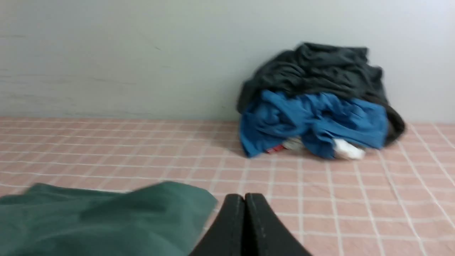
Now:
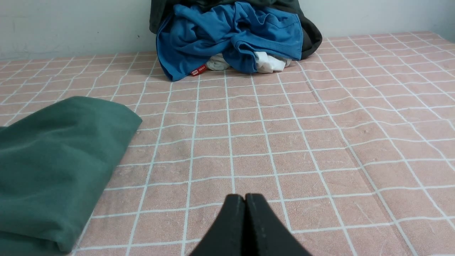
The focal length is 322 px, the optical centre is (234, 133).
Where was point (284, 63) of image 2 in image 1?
[363, 152]
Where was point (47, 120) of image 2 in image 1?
[140, 200]
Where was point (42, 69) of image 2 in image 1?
[137, 130]
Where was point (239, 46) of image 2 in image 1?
[318, 133]
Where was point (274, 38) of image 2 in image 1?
[356, 127]
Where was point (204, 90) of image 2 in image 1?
[278, 172]
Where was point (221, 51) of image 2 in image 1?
[300, 134]
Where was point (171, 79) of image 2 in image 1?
[248, 155]
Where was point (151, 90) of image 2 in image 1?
[228, 165]
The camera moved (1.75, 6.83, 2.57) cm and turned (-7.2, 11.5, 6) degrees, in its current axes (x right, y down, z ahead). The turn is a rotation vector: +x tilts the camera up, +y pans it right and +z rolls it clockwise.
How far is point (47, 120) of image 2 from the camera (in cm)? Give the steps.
In image 1: (140, 200)
Lens distortion: small
With the camera's turn undone = (140, 200) rotated by (7.2, -11.5, -6) degrees = (74, 176)
Parallax in y = 176 - 120 = 56 px
Pixels from centre = 176 - 133 = 43 px
Depth = (focal length * move down - pixels from centre * move ahead) / parallax = (322 * 6.83 - 43 * 2.57) / 56 = (2199.26 - 110.51) / 56 = 2088.75 / 56 = 37.3 cm
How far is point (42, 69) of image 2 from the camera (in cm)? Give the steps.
In image 1: (137, 130)
Lens distortion: small
With the camera's turn undone = (137, 130) rotated by (7.2, -11.5, -6) degrees = (58, 102)
Parallax in y = 102 - 69 = 33 px
Pixels from centre = 102 - 133 = -31 px
Depth = (focal length * move down - pixels from centre * move ahead) / parallax = (322 * 6.83 - (-31) * 2.57) / 33 = (2199.26 - (-79.67)) / 33 = 2278.93 / 33 = 69.1 cm
